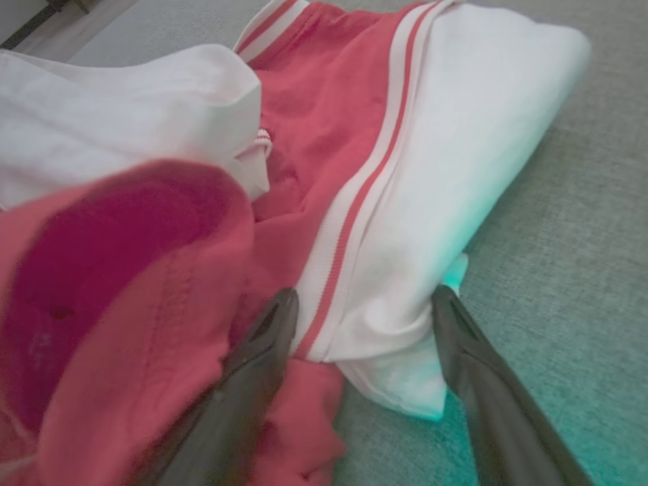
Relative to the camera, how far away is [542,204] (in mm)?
106

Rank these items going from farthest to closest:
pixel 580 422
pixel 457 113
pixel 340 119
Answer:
pixel 340 119 → pixel 457 113 → pixel 580 422

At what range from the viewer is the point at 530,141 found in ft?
0.31

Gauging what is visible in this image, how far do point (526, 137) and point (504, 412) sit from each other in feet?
0.26

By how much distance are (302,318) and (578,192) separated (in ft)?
0.33

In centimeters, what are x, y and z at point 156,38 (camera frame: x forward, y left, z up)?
(30.1, 13.8, 17.1)

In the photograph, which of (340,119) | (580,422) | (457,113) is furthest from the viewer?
(340,119)

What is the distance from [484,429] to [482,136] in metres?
0.08

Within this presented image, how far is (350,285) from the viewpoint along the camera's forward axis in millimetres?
99

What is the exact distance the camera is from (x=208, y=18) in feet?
0.93

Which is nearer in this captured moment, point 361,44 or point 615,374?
point 615,374

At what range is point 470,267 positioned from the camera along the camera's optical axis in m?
0.11

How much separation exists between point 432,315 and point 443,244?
20 mm

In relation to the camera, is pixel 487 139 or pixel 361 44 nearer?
pixel 487 139

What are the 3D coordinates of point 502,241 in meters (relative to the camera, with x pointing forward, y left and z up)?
(0.106, -0.060, 0.001)

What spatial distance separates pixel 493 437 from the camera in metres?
0.06

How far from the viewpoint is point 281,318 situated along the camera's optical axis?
9.1 centimetres

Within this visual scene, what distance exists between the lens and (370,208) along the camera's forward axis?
0.344ft

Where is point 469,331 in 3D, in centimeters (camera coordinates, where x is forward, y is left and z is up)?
(7.8, -3.6, -2.2)

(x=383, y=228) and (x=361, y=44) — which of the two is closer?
(x=383, y=228)

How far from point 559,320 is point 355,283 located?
0.201 feet

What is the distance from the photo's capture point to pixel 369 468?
0.09 m

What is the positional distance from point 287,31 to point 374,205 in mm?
118
